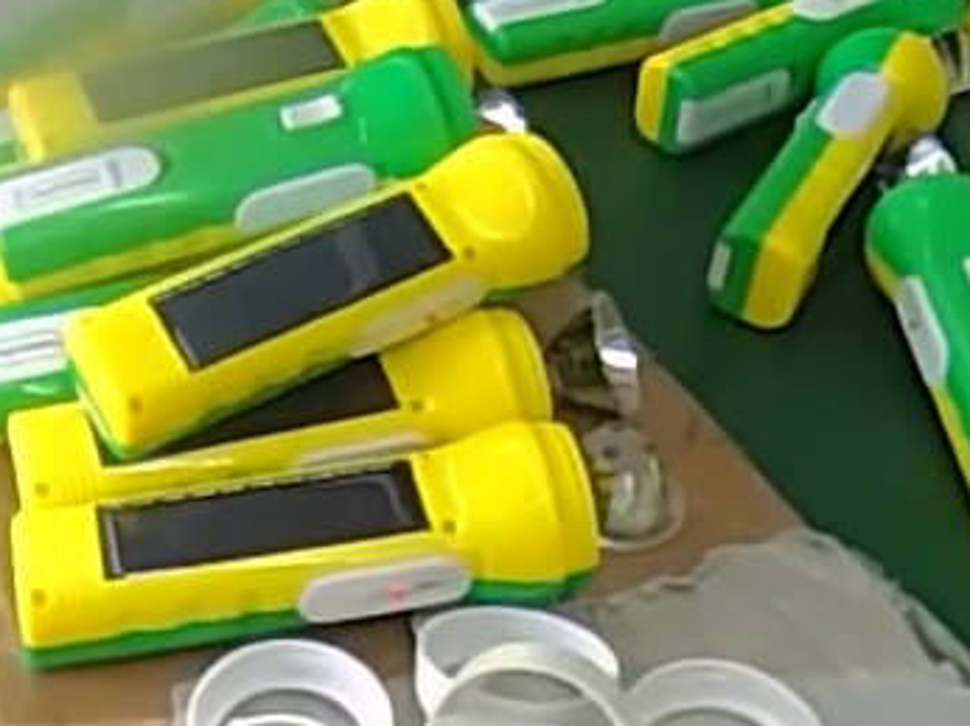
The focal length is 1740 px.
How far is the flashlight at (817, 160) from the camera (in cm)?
67.7
